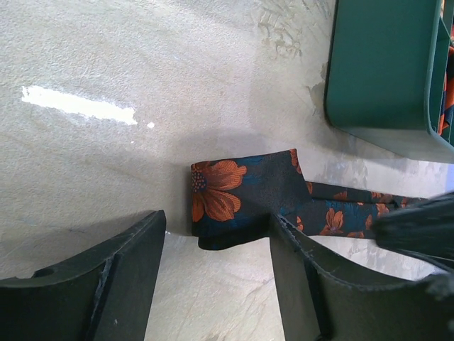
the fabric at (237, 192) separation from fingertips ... 0.02 m
